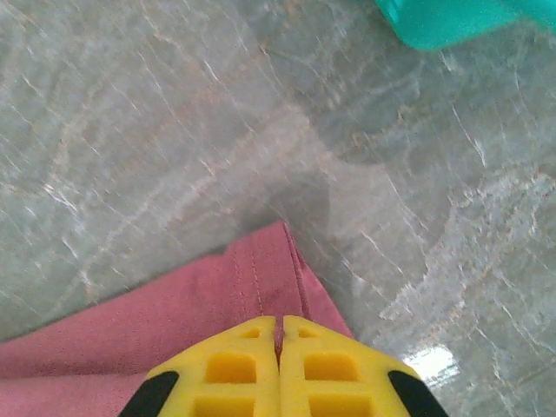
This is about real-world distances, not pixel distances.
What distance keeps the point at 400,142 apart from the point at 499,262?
7.0 centimetres

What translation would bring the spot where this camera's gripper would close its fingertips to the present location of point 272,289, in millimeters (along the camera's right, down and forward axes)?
(-4, 2, 56)

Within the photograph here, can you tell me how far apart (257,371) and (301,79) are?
0.409 feet

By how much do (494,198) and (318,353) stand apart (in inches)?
4.82

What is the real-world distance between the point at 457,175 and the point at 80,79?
178 mm

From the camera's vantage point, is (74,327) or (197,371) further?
(74,327)

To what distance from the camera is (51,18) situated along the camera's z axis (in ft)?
0.513

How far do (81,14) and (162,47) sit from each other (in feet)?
0.137

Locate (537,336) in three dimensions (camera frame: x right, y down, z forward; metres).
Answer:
(0.115, 0.059, 0.151)

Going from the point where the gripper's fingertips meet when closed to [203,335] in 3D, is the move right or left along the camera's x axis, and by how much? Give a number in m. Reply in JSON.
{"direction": "left", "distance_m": 0.036}

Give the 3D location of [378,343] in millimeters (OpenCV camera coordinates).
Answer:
(44, 63, 154)

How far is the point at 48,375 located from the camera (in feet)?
0.522

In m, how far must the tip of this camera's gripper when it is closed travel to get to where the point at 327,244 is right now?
0.066

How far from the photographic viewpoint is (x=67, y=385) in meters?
0.155

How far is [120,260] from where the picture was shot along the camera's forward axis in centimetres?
15.8

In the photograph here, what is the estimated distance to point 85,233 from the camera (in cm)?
15.8

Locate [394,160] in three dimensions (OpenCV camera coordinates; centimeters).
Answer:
(5.1, -2.0, 15.1)

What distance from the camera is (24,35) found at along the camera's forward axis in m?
0.157

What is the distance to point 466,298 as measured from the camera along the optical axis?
152 mm

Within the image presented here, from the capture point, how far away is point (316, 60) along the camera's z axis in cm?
15.2

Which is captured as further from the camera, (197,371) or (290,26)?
(290,26)

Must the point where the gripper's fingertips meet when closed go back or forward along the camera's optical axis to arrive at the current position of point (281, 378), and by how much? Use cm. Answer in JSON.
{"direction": "back", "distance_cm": 3.1}

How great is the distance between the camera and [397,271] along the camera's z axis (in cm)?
15.3

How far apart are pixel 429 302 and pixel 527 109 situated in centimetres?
9.6

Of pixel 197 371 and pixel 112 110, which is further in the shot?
pixel 112 110
